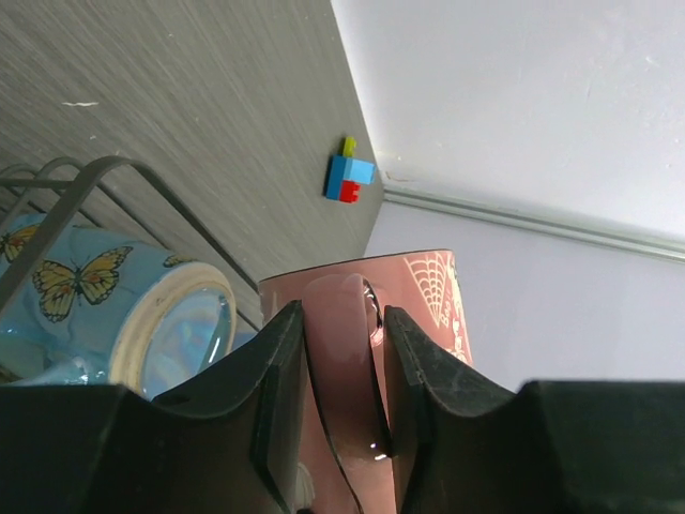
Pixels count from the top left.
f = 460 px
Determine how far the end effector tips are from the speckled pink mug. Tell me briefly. Looks like 2.0 cm.
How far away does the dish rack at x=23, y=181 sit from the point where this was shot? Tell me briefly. That's 20.2 cm.
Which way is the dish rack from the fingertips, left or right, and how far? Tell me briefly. Around 14.2 cm left.
